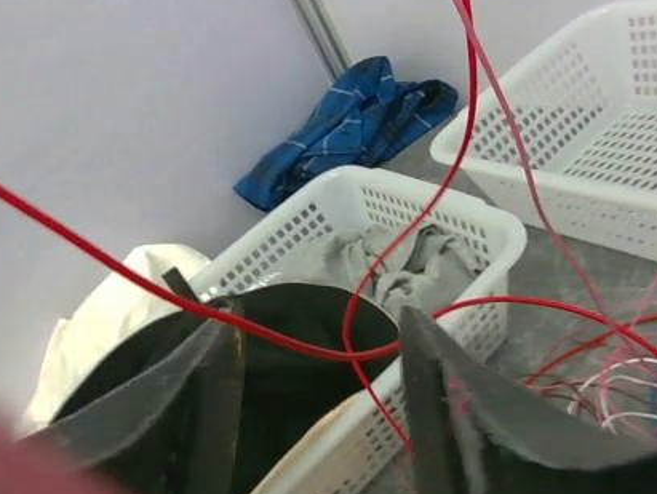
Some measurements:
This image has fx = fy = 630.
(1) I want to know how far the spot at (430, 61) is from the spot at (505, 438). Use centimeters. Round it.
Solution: 82 cm
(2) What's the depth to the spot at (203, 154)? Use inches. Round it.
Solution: 33 in
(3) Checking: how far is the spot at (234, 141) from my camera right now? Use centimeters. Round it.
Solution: 87 cm
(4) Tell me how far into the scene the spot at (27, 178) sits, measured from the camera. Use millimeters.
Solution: 703 mm
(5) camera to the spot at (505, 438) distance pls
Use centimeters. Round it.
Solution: 7 cm
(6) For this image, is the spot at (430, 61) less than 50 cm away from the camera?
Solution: no
